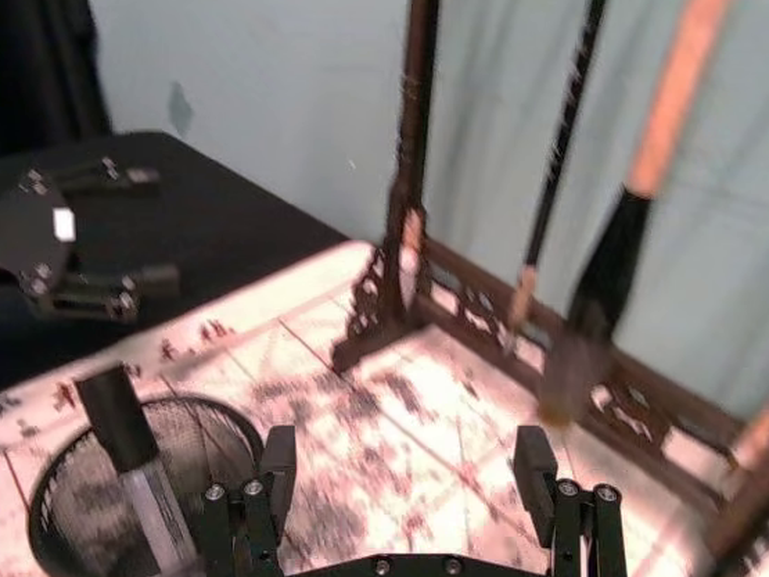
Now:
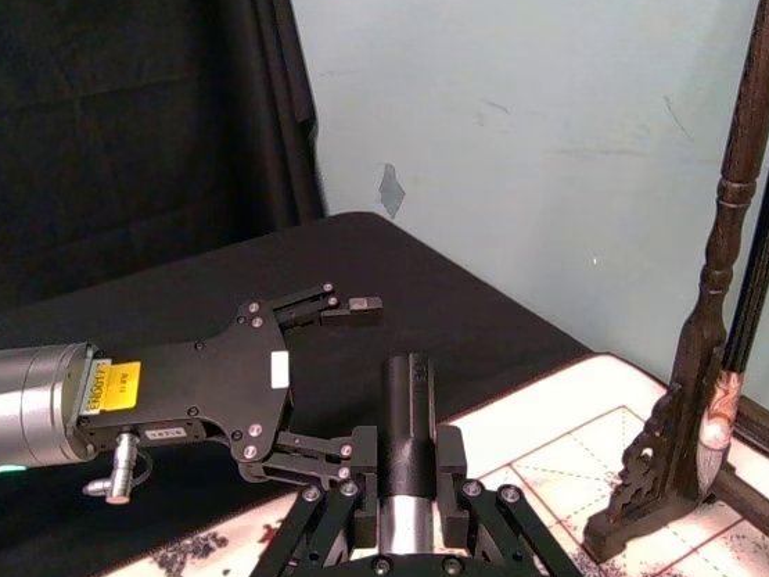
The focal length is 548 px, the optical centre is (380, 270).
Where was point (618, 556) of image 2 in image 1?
[354, 367]
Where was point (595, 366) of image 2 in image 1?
[351, 248]
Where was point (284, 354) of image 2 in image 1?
[68, 212]
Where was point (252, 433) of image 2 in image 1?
[39, 271]
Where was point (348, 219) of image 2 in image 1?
[135, 137]
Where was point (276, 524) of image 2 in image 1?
[68, 381]
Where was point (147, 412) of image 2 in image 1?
out of view
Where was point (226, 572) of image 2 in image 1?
[21, 422]
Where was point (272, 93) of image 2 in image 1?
out of view
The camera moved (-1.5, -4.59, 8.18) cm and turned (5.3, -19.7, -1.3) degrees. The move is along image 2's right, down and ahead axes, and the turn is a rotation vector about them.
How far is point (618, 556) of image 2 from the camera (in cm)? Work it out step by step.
In image 1: (354, 367)
Lens distortion: small
Without the rotation = (354, 367) rotated by (-5.3, 19.7, 1.3) degrees = (546, 428)
Shift in y = 428 − 556 = -128 px
Pixels from centre = 428 − 270 = 158 px
Depth = (focal length × move down − pixels from centre × move ahead) ÷ shift = (548 × (-4.59) − 158 × 8.18) ÷ (-128) = (-2515.32 − 1292.44) ÷ (-128) = -3807.76 ÷ (-128) = 29.7 cm
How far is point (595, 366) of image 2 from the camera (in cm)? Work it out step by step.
In image 1: (351, 248)
Lens distortion: small
Without the rotation = (351, 248) rotated by (-5.3, 19.7, 1.3) degrees = (544, 301)
Shift in y = 301 − 366 = -65 px
Pixels from centre = 301 − 270 = 31 px
Depth = (focal length × move down − pixels from centre × move ahead) ÷ shift = (548 × (-4.59) − 31 × 8.18) ÷ (-65) = (-2515.32 − 253.58) ÷ (-65) = -2768.9 ÷ (-65) = 42.6 cm
